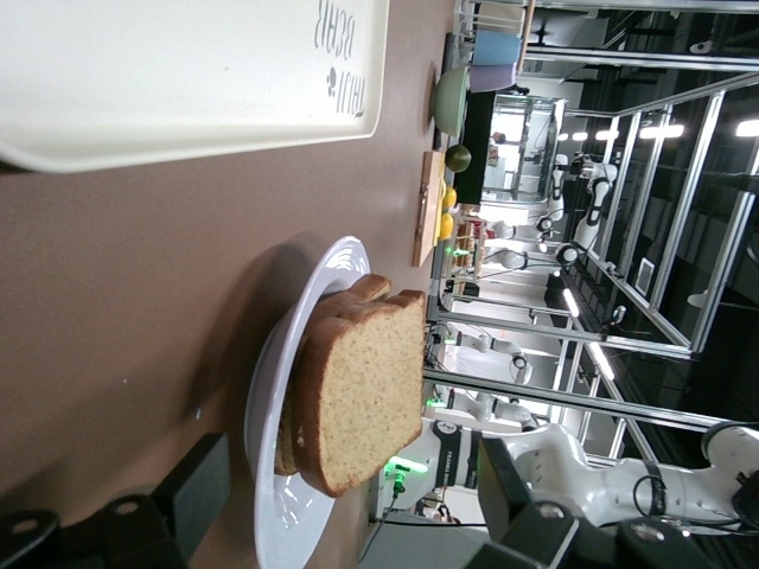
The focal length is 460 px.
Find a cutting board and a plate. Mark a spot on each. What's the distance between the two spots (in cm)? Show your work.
Cutting board: pixel (433, 166), depth ≈ 95.2 cm
Plate: pixel (291, 512), depth ≈ 28.8 cm
Offset across the image ≈ 42.8 cm
Depth offset = 95.2 − 28.8 = 66.4 cm
Total distance = √(offset across the image² + depth offset²) = √(42.8² + 66.4²) = 79.0 cm
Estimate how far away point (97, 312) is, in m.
0.140
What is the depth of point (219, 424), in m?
0.228
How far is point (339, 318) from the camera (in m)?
0.267
